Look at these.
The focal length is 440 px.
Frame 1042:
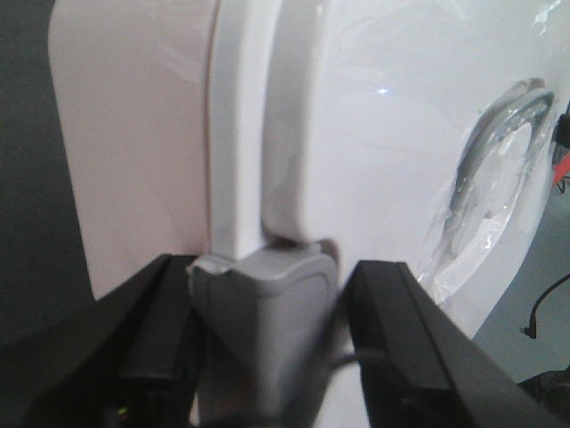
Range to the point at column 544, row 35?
184 mm.
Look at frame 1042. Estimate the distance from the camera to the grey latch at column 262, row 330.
90 mm.
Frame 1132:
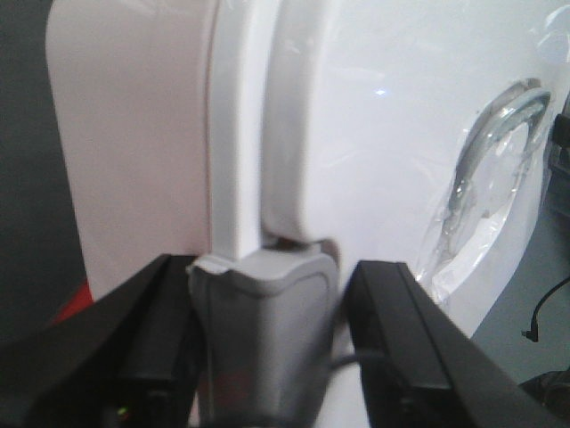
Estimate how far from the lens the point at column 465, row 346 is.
81 mm.
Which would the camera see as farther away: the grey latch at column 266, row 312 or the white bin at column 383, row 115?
The white bin.
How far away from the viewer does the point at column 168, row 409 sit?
75 mm.
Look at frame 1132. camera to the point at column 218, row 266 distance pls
92 mm.
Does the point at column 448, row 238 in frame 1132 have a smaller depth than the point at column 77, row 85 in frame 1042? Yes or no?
No.
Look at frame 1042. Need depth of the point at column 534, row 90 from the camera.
203 mm.
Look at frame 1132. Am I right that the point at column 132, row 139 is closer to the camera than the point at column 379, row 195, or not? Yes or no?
Yes.
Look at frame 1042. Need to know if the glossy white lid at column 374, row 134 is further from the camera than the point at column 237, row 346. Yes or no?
Yes.
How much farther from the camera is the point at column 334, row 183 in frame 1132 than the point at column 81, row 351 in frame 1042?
31 mm.
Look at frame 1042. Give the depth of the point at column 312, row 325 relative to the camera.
104 mm.
